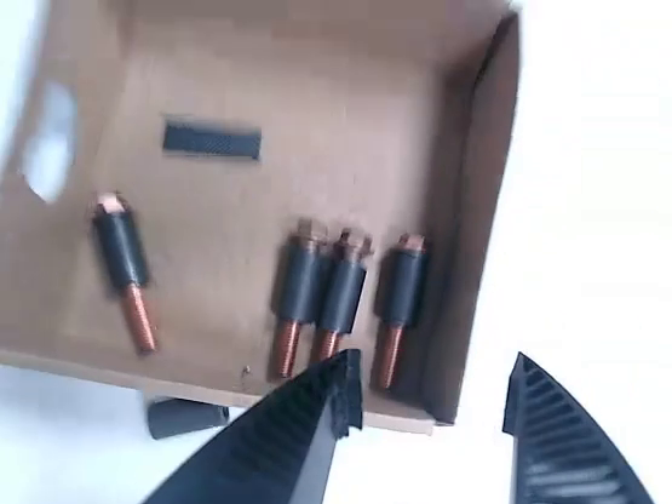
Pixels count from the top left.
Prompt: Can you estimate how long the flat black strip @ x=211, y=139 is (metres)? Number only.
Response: 0.047

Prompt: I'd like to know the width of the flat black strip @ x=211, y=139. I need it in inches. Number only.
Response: 0.6

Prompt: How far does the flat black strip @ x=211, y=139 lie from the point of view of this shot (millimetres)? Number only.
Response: 272

